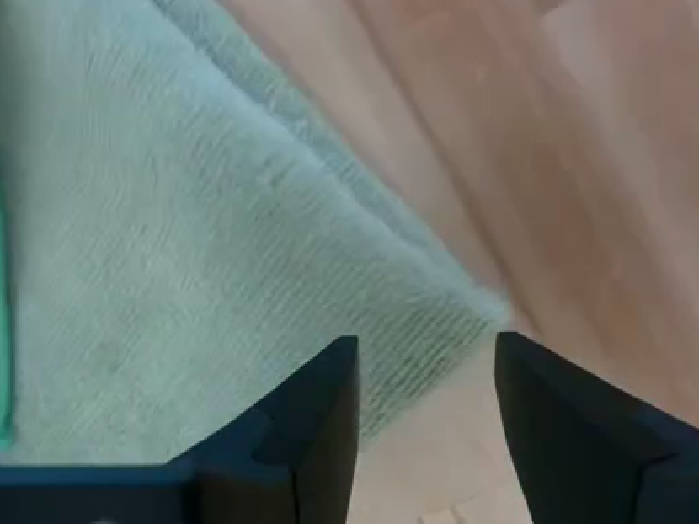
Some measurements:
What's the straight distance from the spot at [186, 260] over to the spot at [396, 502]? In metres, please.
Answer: The distance is about 0.089 metres.
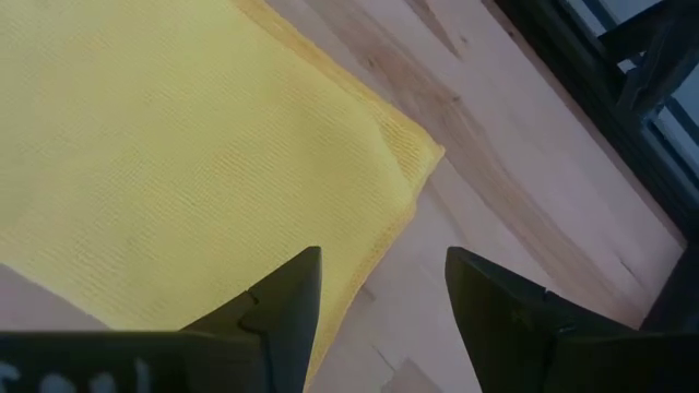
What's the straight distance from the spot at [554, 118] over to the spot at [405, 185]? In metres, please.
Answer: The distance is about 0.113 metres.
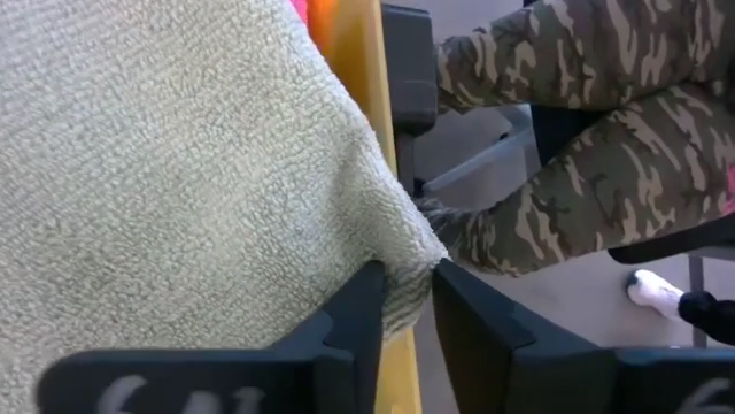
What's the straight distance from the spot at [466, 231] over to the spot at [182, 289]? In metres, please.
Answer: The distance is about 0.550 metres.
